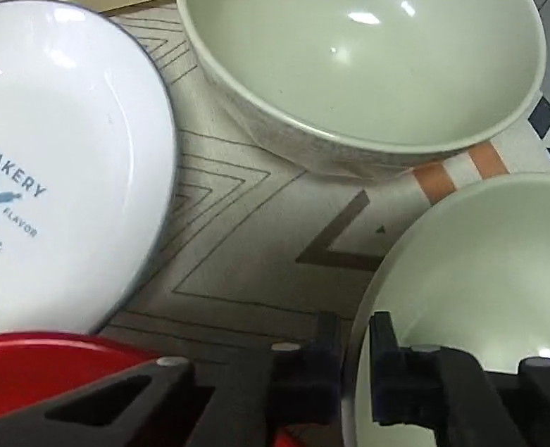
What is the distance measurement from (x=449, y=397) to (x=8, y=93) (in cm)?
22.3

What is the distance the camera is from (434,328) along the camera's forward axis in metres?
0.197

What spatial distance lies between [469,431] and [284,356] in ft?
0.147

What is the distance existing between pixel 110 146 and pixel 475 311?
0.550 ft

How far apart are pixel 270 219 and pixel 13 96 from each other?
0.133 metres

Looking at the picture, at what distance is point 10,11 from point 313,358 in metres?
0.208

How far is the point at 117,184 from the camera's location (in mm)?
214

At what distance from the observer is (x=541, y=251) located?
0.613 feet

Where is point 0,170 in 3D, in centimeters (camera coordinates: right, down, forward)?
(-12.3, -2.1, 20.9)

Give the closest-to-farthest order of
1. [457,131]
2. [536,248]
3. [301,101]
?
[536,248] < [457,131] < [301,101]

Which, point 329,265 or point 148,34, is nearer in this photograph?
point 329,265

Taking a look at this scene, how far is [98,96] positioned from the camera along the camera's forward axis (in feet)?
0.706

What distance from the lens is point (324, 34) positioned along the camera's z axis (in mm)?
254

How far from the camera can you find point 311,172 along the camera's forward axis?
228 mm

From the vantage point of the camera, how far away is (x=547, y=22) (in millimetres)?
816

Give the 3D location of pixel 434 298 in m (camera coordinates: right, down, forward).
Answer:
(0.061, 0.029, 0.194)

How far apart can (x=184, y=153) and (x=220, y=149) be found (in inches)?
0.64

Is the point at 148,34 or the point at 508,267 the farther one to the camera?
the point at 148,34

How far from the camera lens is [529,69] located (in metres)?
0.181

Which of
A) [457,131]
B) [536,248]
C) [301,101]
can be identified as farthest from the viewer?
[301,101]

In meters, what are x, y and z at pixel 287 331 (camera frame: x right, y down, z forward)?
(0.004, 0.042, 0.200)

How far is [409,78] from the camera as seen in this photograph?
9.66 inches
